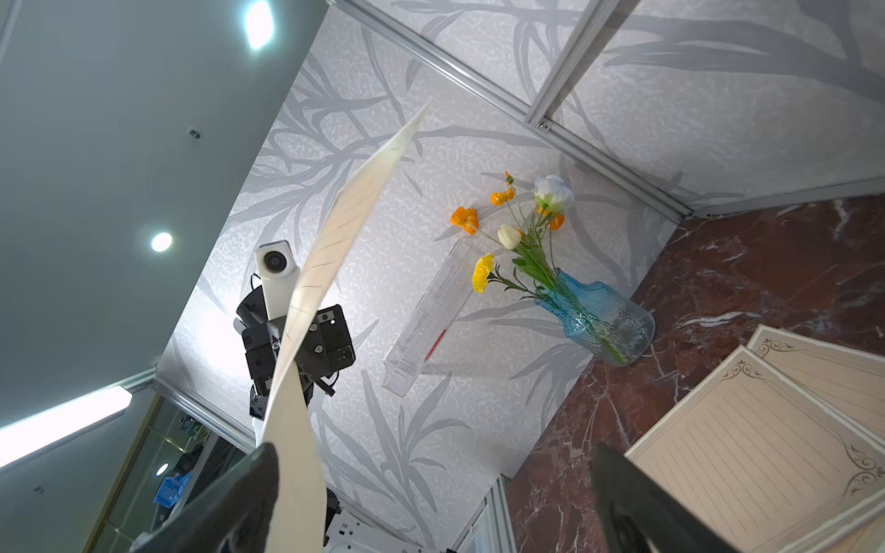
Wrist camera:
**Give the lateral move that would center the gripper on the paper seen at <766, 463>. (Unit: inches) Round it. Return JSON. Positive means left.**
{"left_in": -14}

